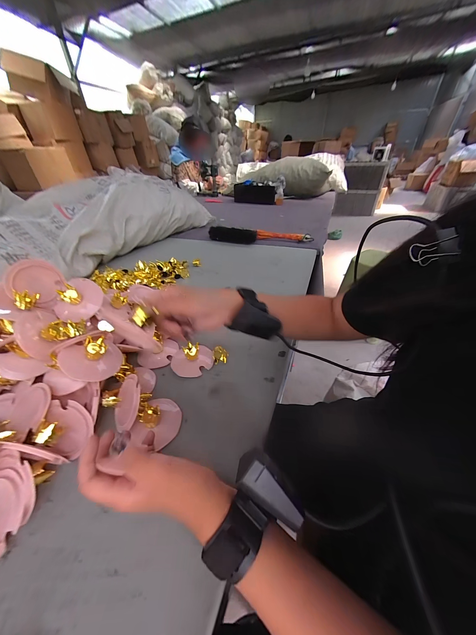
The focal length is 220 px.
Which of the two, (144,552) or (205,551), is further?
(144,552)

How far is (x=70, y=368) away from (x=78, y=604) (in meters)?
0.22

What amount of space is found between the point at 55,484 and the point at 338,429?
0.41m

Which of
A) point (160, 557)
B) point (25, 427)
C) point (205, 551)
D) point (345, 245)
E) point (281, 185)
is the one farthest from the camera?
point (345, 245)

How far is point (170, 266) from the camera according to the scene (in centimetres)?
73.6

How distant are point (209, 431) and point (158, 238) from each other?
0.87 metres

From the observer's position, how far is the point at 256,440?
1.007 ft

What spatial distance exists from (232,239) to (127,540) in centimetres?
90.3

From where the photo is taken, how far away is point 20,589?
203 mm

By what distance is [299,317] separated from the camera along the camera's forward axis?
1.115 ft

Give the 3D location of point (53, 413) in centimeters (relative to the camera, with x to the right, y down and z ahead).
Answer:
(-23.8, 12.4, 29.0)

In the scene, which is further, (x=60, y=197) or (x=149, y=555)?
(x=60, y=197)

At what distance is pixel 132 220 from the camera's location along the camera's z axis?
80.2cm

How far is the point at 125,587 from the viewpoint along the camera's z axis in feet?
0.66

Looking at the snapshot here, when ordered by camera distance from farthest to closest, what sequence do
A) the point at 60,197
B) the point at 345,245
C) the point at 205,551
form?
the point at 345,245 > the point at 60,197 > the point at 205,551

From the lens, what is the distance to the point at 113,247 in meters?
0.73

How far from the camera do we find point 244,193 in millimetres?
1546

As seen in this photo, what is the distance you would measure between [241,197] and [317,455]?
1.59 metres

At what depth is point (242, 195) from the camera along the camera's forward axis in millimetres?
1549

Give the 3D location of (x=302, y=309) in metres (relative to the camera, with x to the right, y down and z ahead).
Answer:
(0.099, -0.012, 0.344)

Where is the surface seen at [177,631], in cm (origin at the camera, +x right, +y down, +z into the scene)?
(-4.8, 25.3, 18.1)

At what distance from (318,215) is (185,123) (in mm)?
1265

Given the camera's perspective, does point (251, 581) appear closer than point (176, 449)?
Yes
